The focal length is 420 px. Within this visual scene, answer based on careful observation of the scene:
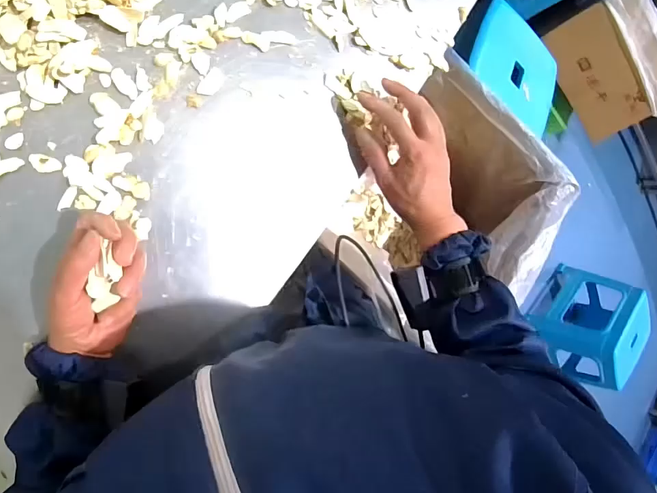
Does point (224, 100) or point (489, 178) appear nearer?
point (224, 100)

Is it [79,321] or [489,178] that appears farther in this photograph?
[489,178]

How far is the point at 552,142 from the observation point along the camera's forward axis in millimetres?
1641

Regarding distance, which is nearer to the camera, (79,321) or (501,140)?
(79,321)

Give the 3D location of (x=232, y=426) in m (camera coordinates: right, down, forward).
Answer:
(-0.049, 0.098, 0.208)

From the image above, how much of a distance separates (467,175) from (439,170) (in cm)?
47.1

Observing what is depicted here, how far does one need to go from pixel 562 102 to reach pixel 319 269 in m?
1.547

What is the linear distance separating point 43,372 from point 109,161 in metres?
0.206

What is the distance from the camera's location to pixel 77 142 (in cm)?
33.8

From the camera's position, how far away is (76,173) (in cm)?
33.8

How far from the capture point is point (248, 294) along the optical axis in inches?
16.25

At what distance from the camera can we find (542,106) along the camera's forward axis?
0.854m

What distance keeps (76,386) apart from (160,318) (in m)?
0.108

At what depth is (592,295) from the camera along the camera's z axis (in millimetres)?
1605

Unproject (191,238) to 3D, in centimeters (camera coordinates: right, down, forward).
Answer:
(-13.1, -0.8, 38.8)

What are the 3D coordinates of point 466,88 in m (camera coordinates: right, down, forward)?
(0.250, -0.268, 0.669)

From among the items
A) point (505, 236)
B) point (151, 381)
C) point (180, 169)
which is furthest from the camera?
point (505, 236)

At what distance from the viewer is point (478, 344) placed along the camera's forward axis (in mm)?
378

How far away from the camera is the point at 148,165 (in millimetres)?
365

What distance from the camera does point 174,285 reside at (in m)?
0.384

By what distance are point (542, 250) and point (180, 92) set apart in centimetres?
59.4

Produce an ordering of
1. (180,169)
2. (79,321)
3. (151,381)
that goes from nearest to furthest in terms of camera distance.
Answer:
(79,321) → (151,381) → (180,169)

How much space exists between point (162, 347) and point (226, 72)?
0.926ft
